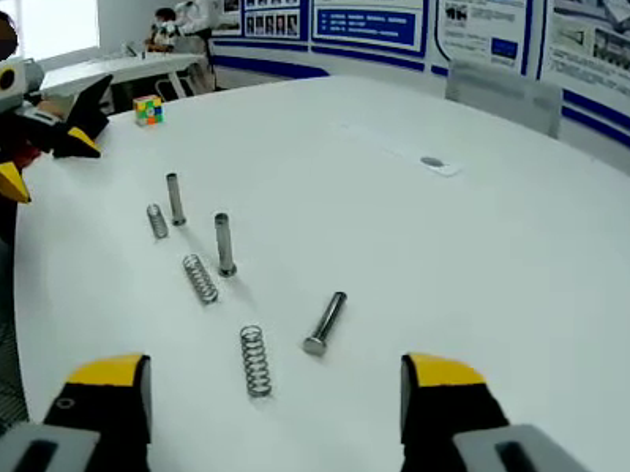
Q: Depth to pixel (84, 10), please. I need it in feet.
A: Roughly 9.0 feet from the viewpoint.
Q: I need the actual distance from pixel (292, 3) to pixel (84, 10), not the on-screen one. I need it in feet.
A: About 9.3 feet, straight-line.
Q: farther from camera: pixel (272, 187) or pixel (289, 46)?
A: Pixel (289, 46) lies farther out.
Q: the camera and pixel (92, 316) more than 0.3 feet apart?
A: yes
